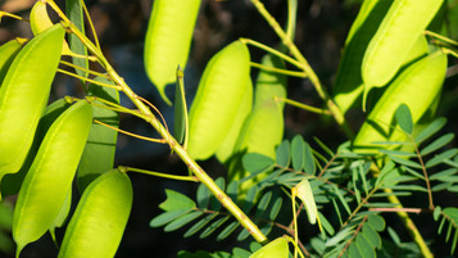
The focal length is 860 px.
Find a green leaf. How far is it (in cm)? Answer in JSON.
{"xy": [176, 202], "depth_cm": 35.9}
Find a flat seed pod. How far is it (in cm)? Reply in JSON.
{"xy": [50, 175], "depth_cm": 29.9}
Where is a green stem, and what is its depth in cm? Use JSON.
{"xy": [314, 77], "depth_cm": 36.6}
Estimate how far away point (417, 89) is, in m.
0.337
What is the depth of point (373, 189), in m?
0.338
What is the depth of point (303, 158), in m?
0.357
